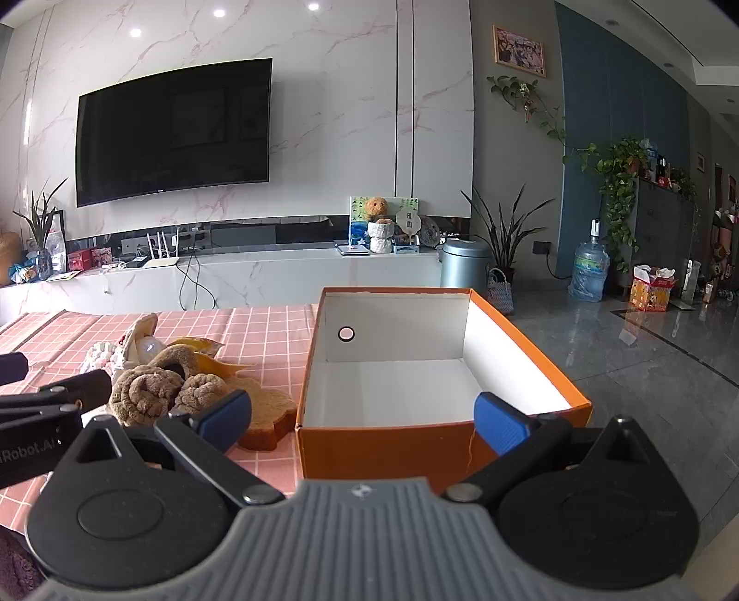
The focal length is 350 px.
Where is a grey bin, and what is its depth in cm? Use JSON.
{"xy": [465, 259], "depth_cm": 156.8}
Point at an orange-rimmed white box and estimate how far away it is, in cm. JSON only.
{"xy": [398, 368], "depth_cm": 49.1}
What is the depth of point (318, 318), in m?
0.383
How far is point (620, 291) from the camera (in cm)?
211.9
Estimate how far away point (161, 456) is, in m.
0.085
